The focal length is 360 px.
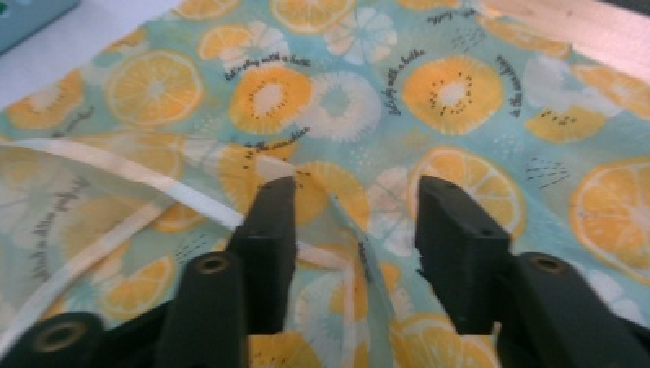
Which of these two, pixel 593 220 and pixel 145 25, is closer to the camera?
pixel 593 220

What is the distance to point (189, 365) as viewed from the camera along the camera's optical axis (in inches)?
1.90

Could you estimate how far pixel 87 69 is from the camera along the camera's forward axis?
21.2 cm

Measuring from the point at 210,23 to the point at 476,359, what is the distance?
0.222 m

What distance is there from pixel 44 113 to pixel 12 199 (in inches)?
2.18

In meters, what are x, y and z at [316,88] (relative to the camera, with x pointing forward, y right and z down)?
(0.193, -0.004, -0.052)

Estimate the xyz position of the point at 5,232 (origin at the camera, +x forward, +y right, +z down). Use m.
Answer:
(0.168, -0.153, 0.023)

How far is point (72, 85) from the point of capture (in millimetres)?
207

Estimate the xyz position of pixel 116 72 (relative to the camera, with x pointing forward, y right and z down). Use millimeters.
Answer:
(209, -124, -66)

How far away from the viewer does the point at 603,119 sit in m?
0.168

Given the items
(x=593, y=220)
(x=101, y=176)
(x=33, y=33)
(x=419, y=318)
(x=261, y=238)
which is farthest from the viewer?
(x=33, y=33)

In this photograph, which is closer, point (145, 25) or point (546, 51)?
point (546, 51)

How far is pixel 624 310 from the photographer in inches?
5.25

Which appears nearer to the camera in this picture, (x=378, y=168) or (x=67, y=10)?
(x=378, y=168)

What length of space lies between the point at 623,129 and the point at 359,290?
0.476ft

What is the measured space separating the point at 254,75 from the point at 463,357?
6.65 inches

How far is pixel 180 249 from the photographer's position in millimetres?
159

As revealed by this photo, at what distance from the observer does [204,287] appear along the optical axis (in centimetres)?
6.3

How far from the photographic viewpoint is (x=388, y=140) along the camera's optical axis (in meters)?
0.177

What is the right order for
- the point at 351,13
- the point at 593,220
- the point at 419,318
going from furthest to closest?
the point at 351,13
the point at 593,220
the point at 419,318

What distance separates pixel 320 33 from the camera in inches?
8.19

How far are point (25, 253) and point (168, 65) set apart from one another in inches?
4.78
